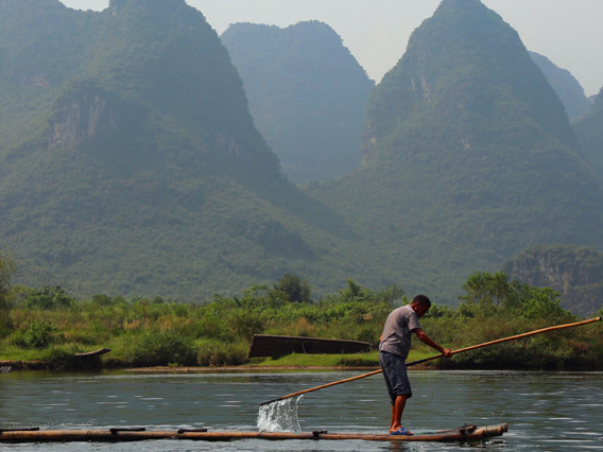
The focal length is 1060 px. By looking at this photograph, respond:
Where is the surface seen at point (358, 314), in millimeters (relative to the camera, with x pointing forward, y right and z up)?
(67188, 3600, -5612)

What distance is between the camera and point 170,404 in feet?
102

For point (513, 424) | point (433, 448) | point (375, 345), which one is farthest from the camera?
point (375, 345)

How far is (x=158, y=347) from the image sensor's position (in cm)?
5556

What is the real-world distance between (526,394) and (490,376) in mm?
11556

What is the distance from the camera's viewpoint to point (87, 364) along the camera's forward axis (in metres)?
54.2

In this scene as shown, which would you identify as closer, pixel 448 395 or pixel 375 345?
pixel 448 395

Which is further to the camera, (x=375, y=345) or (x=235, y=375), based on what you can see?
(x=375, y=345)

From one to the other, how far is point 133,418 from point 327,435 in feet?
27.3

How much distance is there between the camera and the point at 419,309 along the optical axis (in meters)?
20.1

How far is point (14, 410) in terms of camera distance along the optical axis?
29.0 m

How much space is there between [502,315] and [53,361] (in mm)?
24265

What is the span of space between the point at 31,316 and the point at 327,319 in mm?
18610

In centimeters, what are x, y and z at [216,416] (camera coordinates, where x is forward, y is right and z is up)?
(2719, -218, -487)

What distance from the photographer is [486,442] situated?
20329mm

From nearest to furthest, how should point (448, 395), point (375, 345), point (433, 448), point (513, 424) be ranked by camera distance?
point (433, 448) → point (513, 424) → point (448, 395) → point (375, 345)

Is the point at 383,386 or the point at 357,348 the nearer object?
the point at 383,386

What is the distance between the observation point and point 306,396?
35.0 metres

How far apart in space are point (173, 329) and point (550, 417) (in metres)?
35.7

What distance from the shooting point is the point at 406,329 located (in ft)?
66.9

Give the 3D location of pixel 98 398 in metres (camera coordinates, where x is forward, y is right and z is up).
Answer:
(33.81, -6.46, -5.48)

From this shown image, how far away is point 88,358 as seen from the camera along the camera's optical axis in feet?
177

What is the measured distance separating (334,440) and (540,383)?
69.6 ft
